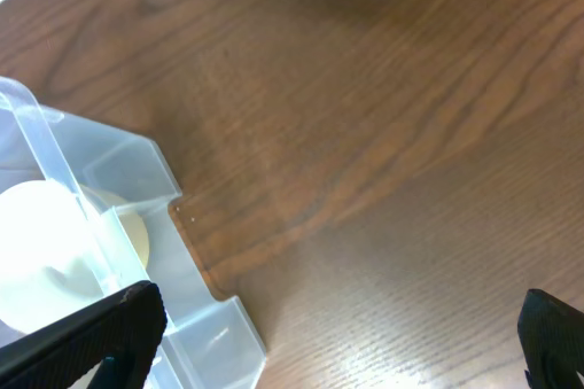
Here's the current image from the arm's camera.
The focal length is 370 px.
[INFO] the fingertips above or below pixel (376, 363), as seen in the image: above
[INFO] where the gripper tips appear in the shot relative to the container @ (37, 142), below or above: below
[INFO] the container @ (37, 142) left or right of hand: left
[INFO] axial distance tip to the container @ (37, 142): 0.127 m
